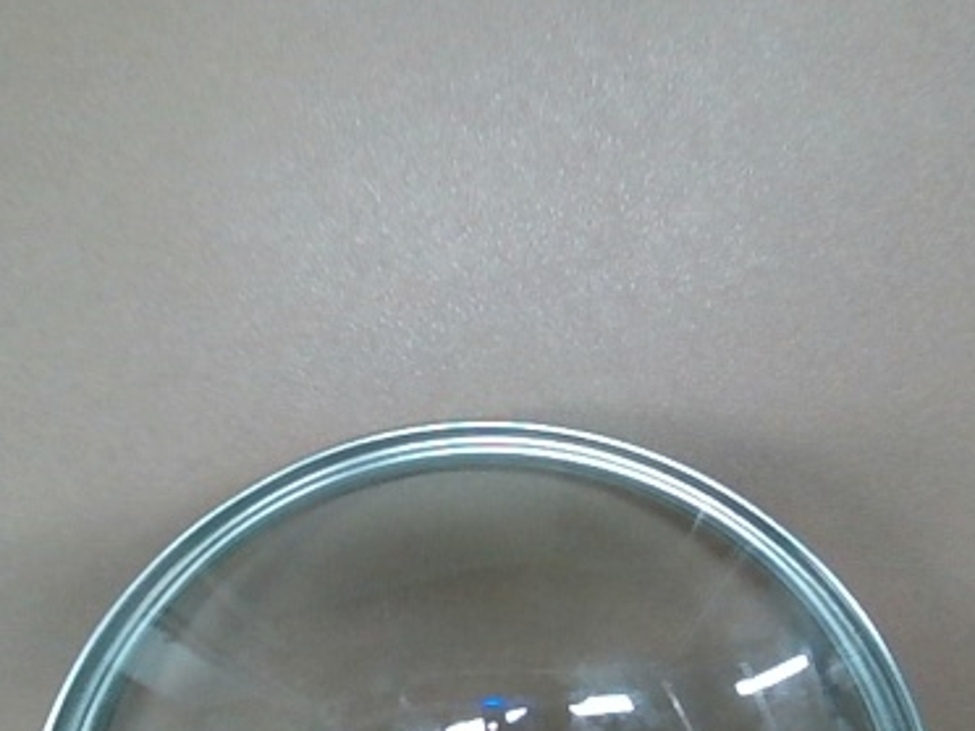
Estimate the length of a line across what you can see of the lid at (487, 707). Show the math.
Actual span ≈ 17.2 cm
Edges: (61, 696), (915, 719)
Span in the image = √((915 − 61)² + (719 − 696)²) = 854 px
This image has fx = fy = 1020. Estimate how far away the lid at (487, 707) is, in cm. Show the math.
Distance from the camera = focal length × actual span / span in the image = 1020 × 17.2 / 854 = 20.5 cm
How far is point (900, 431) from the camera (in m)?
0.205
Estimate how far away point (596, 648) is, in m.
0.210
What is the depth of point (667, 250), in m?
0.201
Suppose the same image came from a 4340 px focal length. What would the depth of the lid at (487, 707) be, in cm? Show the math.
Distance from the camera = focal length × actual span / span in the image = 4340 × 17.2 / 854 = 87.4 cm
